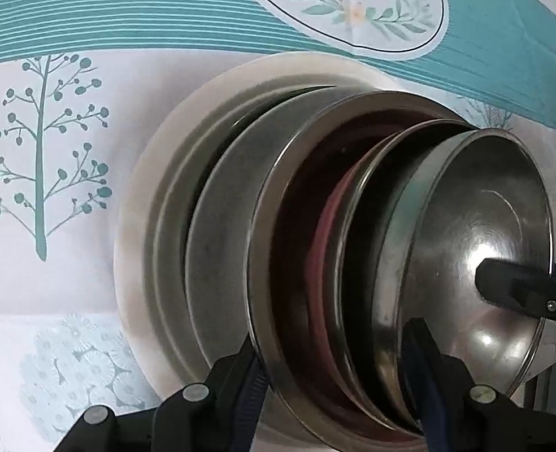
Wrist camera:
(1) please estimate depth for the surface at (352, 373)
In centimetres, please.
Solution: About 9.0 centimetres.
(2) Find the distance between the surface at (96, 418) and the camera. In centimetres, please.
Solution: About 6.8 centimetres.
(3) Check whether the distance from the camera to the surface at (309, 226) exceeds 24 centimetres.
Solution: No.
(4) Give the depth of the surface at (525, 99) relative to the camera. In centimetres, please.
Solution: About 26.6 centimetres.
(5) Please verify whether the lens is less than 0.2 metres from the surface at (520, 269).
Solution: Yes.
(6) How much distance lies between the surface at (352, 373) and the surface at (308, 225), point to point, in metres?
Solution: About 0.046 metres.
